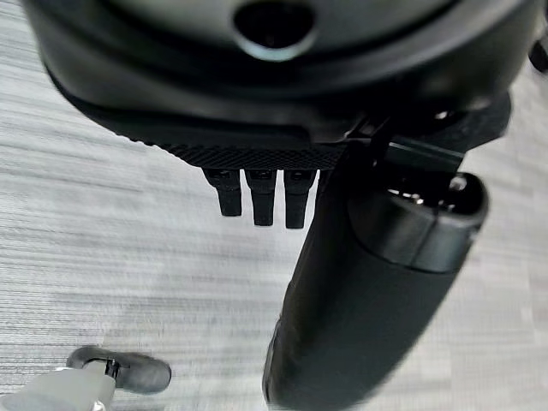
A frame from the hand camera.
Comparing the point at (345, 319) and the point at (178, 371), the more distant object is the point at (178, 371).
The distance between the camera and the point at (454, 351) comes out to 82 centimeters.
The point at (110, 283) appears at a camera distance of 50 centimeters.
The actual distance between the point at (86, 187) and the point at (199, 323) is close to 35 centimeters.
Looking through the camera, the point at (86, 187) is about 50 centimeters away.
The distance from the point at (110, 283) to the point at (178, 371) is 22 centimeters.
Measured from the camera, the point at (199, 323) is 55 centimeters away.
